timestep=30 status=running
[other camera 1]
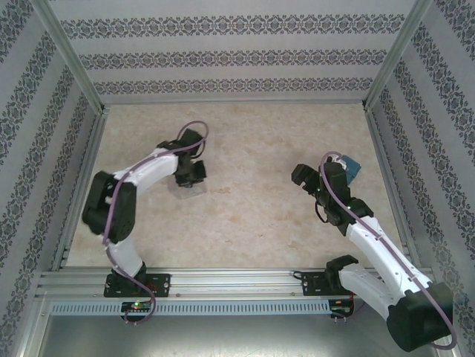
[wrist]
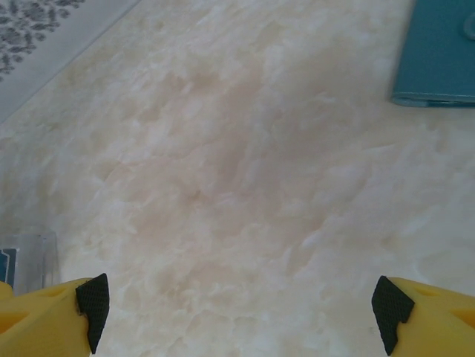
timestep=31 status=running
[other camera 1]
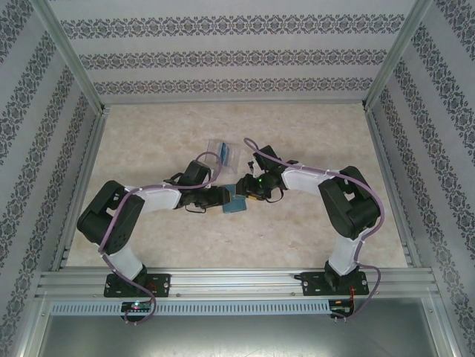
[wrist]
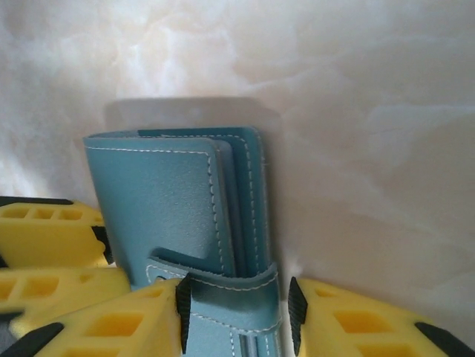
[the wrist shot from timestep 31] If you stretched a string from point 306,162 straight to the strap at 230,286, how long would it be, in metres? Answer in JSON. {"answer_m": 0.044}
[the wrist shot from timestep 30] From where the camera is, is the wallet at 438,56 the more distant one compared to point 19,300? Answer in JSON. {"answer": true}
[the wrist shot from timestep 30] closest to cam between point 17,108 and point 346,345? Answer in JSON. {"answer": "point 346,345"}
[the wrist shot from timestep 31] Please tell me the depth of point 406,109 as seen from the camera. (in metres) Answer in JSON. {"answer_m": 0.063}
